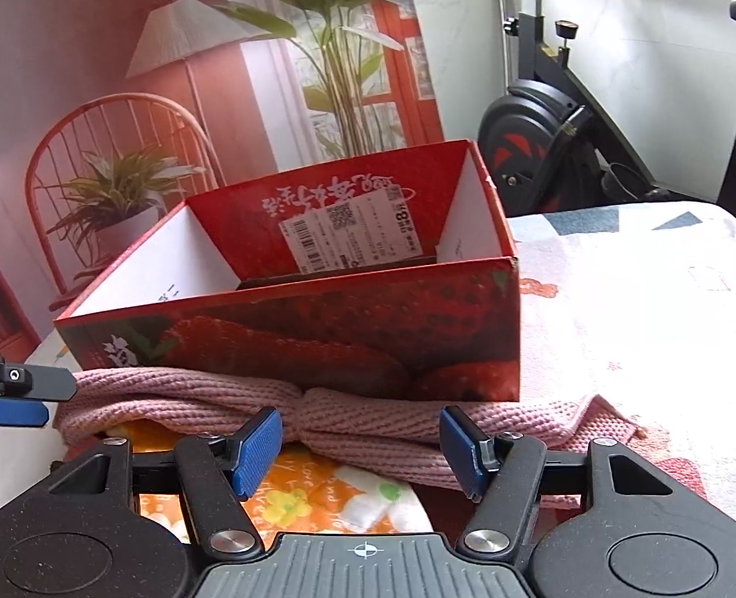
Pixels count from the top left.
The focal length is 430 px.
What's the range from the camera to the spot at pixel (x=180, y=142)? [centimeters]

75.2 centimeters

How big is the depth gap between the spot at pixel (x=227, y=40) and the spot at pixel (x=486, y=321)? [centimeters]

49.2 centimeters

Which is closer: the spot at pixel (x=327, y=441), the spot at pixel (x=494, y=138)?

The spot at pixel (x=327, y=441)

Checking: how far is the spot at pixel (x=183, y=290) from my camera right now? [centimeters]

39.4 centimeters

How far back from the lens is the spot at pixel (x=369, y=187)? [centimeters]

40.3 centimeters

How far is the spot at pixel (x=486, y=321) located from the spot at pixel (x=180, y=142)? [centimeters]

76.4 centimeters

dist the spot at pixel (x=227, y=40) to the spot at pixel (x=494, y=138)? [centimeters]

77.4 centimeters

